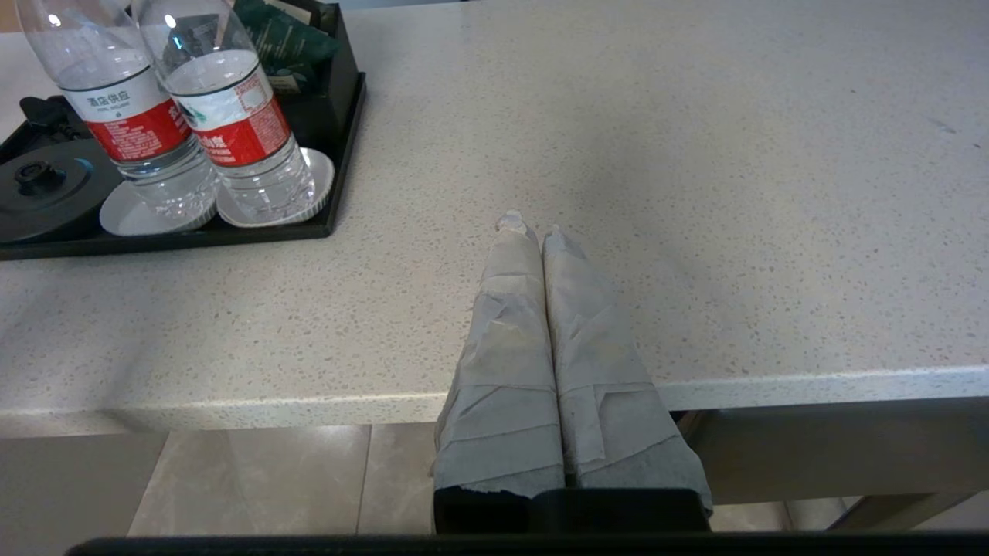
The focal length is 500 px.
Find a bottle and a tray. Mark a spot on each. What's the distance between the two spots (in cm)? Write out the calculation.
Bottle: pixel (201, 47), depth ≈ 30.1 cm
Tray: pixel (218, 234), depth ≈ 36.1 cm
Offset across the image ≈ 11.0 cm
Depth offset = 36.1 − 30.1 = 6.0 cm
Straight-line distance = √(offset across the image² + depth offset²) = √(11.0² + 6.0²) = 12.5 cm
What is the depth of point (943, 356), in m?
0.280
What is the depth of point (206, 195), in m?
0.388
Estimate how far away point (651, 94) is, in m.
0.458
